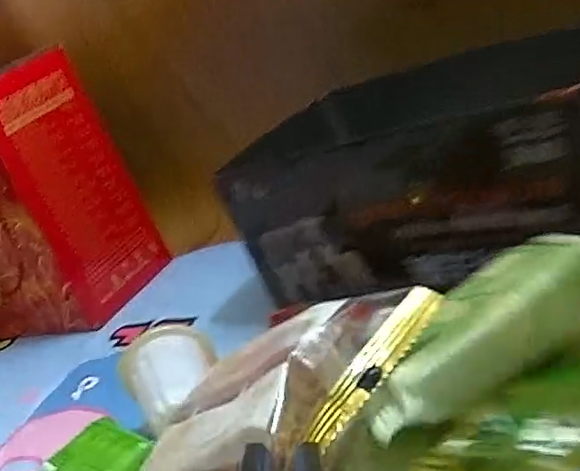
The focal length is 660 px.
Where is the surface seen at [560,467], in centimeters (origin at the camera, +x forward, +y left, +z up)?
(13.5, -6.2, -5.2)

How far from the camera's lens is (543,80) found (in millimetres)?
347

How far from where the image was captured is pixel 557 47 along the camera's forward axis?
0.333m

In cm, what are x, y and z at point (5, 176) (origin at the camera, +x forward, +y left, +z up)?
(42.2, 19.3, 4.4)

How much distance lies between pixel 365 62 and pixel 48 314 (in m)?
0.295

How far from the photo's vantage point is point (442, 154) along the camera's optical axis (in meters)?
0.266

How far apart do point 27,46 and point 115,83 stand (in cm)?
9.6

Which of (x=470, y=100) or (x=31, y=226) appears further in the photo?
(x=31, y=226)

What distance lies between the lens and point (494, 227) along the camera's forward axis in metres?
0.272

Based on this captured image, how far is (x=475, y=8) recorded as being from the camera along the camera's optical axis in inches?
15.45

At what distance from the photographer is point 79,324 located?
1.515 feet

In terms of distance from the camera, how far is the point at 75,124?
471mm

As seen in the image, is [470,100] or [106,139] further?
[106,139]

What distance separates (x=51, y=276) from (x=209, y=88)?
0.584ft

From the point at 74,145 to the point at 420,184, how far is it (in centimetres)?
28.9

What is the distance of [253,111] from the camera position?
481 mm

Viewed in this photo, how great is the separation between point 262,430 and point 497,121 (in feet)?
0.553

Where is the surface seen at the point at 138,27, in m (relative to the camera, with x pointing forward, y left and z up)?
(0.473, 0.113, 0.158)

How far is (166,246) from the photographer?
53.9 cm

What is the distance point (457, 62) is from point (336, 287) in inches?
6.12
